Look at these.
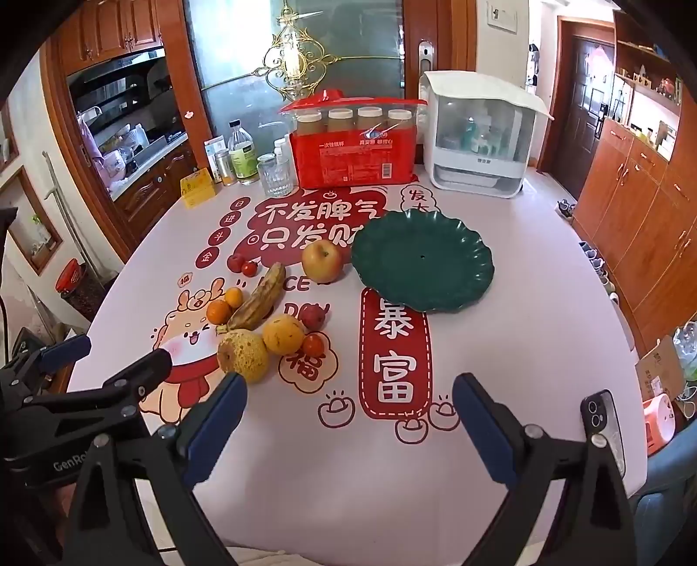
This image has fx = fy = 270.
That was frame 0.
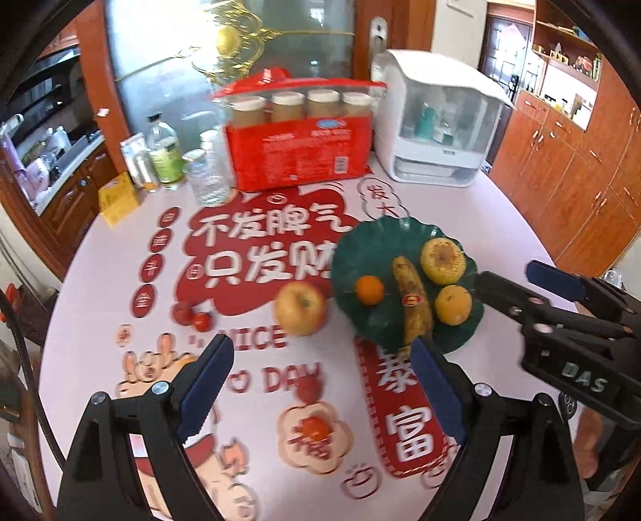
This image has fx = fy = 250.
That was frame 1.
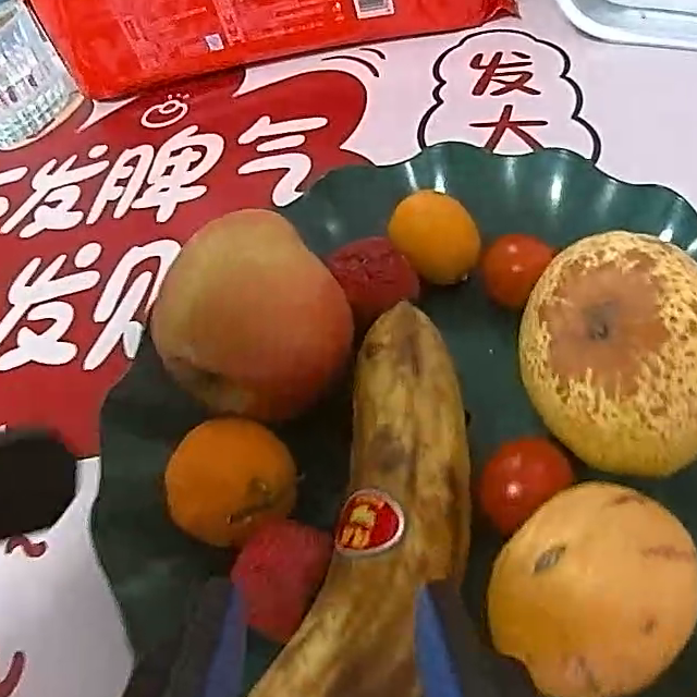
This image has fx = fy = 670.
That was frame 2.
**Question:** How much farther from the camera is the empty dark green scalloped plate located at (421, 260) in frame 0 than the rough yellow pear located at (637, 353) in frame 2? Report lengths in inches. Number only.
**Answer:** 10.9

